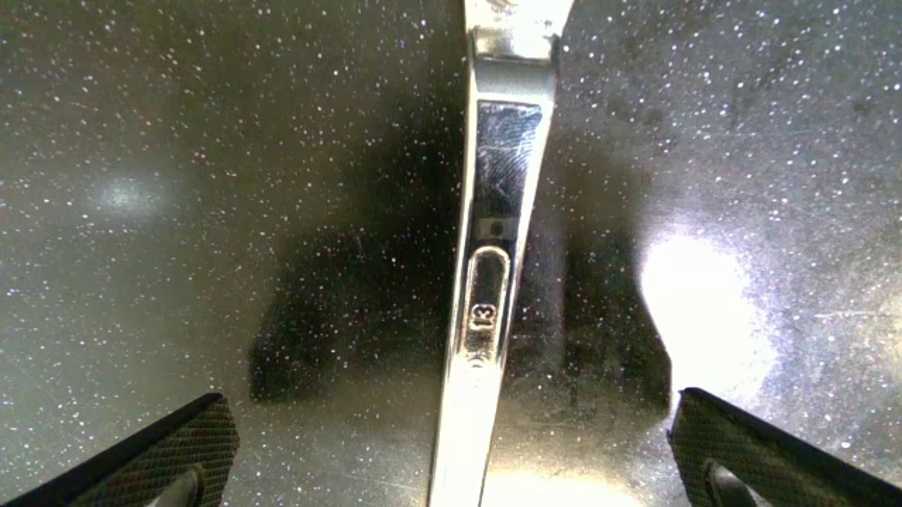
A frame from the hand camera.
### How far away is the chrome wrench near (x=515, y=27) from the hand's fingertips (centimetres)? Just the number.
7.9

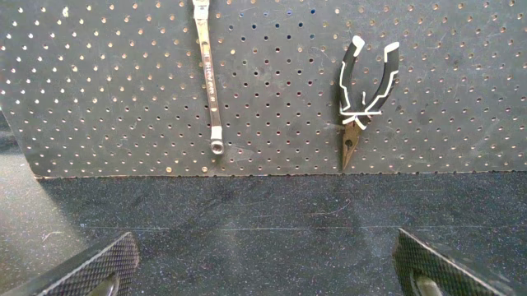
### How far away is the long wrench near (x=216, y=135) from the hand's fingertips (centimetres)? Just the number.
24.9

